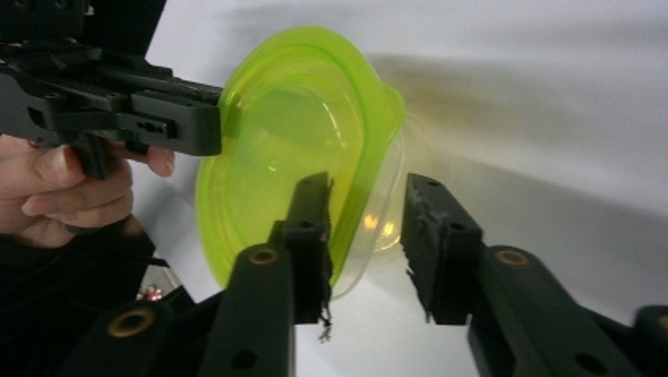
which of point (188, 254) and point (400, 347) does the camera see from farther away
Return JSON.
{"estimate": "point (188, 254)"}
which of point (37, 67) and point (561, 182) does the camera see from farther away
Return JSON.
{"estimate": "point (37, 67)"}
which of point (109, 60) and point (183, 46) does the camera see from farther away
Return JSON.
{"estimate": "point (183, 46)"}
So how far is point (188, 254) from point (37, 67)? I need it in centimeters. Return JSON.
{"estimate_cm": 16.7}
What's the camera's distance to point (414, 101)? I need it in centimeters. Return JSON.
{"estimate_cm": 16.6}
